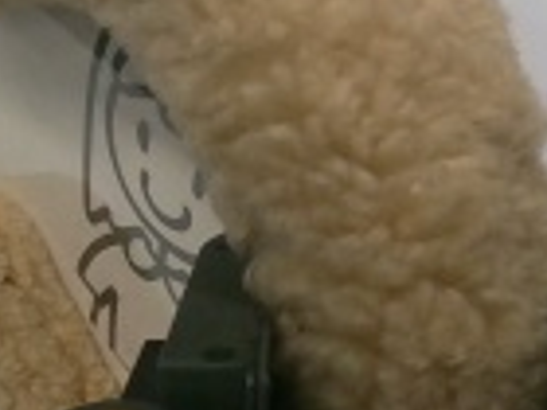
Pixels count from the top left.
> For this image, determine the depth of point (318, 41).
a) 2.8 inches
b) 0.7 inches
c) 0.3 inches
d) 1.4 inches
a
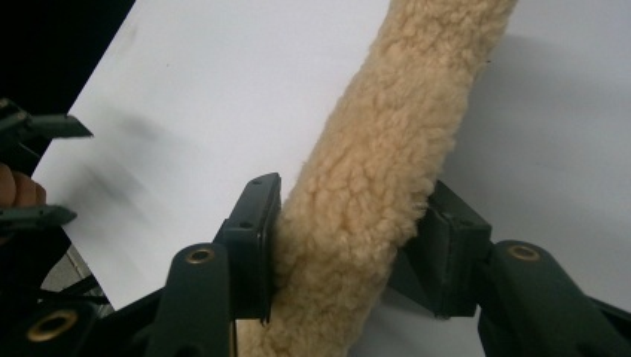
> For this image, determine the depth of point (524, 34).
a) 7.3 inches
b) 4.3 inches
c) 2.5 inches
a
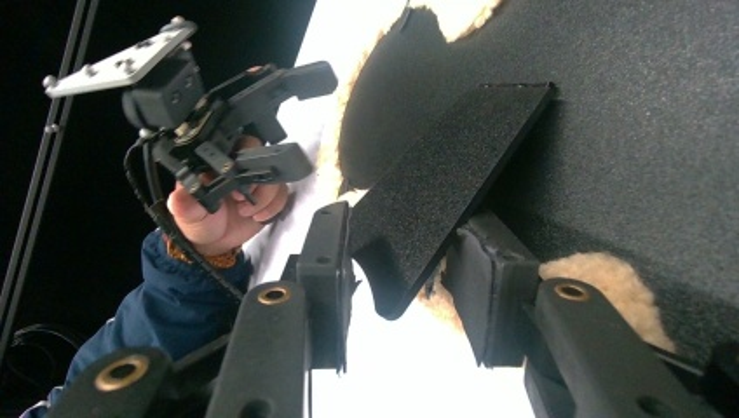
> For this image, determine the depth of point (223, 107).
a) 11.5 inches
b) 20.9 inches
a
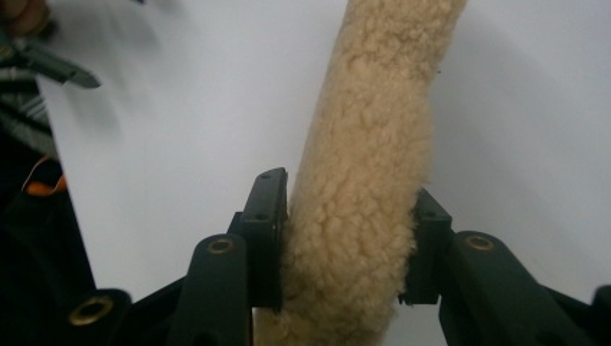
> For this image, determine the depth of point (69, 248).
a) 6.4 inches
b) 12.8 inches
b
